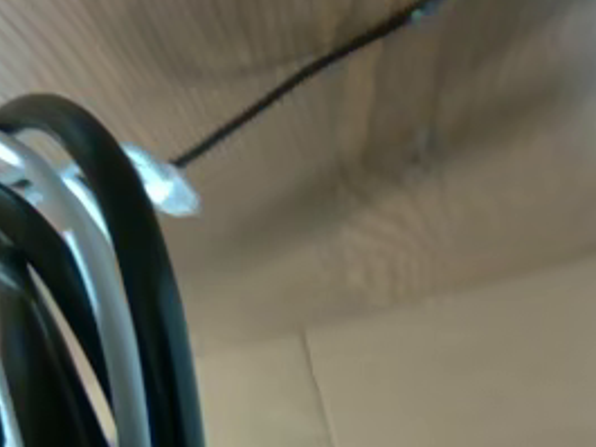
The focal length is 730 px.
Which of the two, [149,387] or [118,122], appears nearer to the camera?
[149,387]

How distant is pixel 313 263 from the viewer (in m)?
0.607

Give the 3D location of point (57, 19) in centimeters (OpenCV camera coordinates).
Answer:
(-7.5, -6.3, 22.1)

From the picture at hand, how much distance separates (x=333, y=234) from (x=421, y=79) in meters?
0.214

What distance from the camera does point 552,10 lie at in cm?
31.3

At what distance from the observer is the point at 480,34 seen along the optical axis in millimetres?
315

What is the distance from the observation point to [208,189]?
39.0 cm

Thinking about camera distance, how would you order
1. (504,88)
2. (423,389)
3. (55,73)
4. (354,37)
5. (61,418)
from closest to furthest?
(61,418), (55,73), (354,37), (504,88), (423,389)

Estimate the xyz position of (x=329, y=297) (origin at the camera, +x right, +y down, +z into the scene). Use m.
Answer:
(0.029, 0.077, 0.761)

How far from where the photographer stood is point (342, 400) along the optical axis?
886 millimetres

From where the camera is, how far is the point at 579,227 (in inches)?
29.80

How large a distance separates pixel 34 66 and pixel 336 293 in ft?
1.796

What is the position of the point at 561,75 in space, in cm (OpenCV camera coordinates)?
(12.2, -6.9, 37.7)

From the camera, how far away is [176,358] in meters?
0.071

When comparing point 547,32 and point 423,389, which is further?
point 423,389

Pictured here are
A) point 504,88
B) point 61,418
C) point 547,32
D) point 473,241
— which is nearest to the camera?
point 61,418

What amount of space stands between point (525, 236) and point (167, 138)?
48.9 cm

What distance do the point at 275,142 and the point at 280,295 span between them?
1.183ft

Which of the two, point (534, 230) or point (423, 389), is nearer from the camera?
point (534, 230)

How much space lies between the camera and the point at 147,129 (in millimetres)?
306

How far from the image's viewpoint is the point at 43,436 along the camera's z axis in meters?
0.066

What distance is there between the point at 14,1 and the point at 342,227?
350mm

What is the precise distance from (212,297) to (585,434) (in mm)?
478
